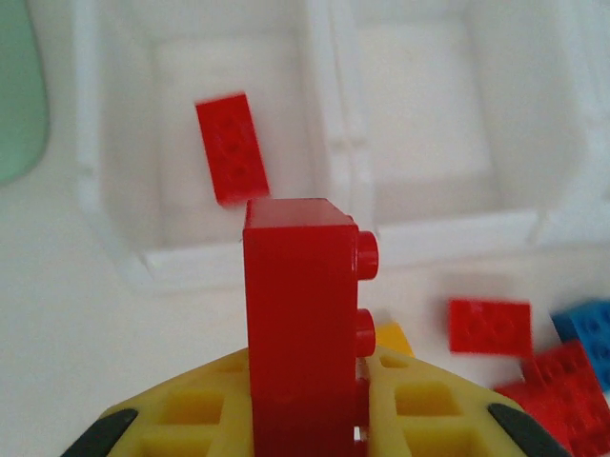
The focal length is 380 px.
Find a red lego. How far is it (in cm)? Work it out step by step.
Pixel: (235, 166)
Opposite edges: (220, 99), (244, 201)
Apparent size = √((244 − 220)² + (201 − 99)²) = 105 px
Actual size ≈ 6.4 cm
Distance from the camera = focal length × actual size / apparent size = 380 × 6.4 / 105 = 23.2 cm
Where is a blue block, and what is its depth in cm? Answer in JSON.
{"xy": [585, 323], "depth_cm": 21.8}
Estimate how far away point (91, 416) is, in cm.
22.3
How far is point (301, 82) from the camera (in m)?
0.25
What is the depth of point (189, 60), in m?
0.25
